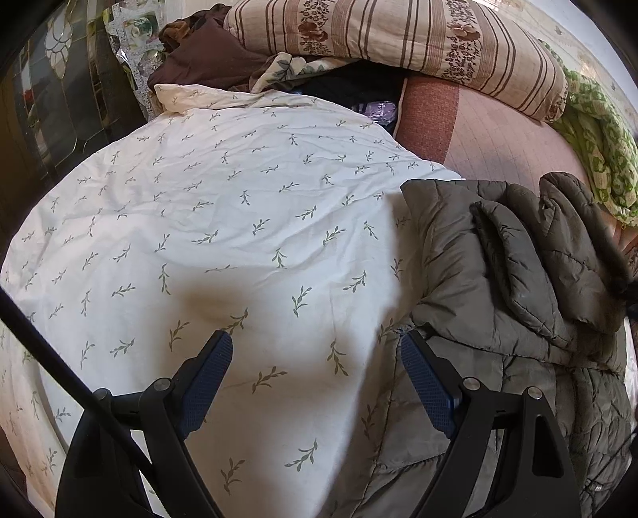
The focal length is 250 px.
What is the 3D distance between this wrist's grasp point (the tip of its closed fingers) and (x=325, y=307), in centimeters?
6.0

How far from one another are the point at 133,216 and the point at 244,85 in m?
0.341

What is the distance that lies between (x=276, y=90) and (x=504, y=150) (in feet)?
1.563

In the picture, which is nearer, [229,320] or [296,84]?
[229,320]

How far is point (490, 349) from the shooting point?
0.147m

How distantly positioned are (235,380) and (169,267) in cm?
11.8

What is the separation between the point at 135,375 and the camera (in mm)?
131

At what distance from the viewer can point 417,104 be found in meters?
0.379

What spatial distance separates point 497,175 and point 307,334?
1.577 feet

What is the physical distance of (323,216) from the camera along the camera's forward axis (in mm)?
252

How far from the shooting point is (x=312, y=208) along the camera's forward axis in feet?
0.848

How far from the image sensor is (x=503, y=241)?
158 millimetres

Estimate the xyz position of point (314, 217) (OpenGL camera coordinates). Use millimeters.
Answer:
(-3, 51, -249)

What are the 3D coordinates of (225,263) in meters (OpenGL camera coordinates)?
(-0.079, 0.003, -0.203)

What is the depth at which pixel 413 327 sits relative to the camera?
166mm

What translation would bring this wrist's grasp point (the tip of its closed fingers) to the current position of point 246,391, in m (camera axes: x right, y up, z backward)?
(-0.047, -0.048, -0.013)

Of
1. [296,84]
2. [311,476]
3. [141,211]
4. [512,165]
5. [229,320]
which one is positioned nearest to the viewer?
[311,476]

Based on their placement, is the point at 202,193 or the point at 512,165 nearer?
the point at 202,193

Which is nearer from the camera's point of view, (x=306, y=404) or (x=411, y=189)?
(x=306, y=404)

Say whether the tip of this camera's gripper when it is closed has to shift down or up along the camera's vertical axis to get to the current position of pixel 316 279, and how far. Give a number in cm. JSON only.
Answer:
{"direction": "up", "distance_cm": 2.4}

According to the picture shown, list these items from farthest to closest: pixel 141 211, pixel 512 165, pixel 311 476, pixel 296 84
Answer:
pixel 296 84 → pixel 512 165 → pixel 141 211 → pixel 311 476

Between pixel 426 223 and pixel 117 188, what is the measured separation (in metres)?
0.401

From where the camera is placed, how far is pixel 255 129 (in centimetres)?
34.8

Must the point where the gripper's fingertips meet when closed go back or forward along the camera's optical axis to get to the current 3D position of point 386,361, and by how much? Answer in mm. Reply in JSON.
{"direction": "forward", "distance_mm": 30}

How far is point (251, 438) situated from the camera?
0.125 metres

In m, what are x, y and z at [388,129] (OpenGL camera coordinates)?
(0.151, 0.291, -0.446)

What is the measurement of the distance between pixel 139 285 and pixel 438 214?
281 millimetres
